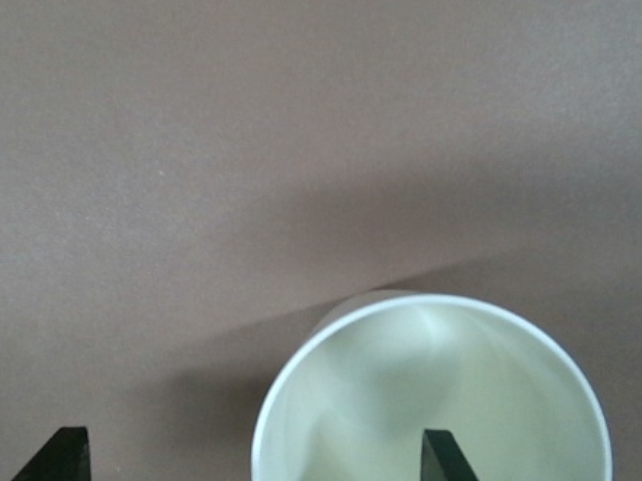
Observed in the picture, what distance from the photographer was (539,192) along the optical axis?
0.664 ft

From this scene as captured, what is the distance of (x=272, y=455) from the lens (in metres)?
0.156

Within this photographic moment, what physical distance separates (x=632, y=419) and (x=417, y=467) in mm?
81

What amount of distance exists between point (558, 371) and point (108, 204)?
156 millimetres

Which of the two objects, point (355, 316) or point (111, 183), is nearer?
point (355, 316)

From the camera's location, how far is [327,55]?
19.9 centimetres

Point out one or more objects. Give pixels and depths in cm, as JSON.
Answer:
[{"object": "cup", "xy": [403, 388], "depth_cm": 20.0}]

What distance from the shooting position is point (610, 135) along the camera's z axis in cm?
20.2

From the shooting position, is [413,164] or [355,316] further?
[413,164]

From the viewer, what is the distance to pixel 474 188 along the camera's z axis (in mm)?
202

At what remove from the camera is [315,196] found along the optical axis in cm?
20.1

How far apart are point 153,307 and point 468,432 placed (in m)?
0.118

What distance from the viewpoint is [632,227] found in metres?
0.204

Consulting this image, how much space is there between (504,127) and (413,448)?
4.60 inches

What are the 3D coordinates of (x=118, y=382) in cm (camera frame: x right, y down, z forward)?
(-7.5, 5.2, 20.2)

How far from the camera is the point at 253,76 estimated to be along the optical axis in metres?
0.198

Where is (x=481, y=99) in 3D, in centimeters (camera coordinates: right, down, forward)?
(5.6, -4.9, 20.1)
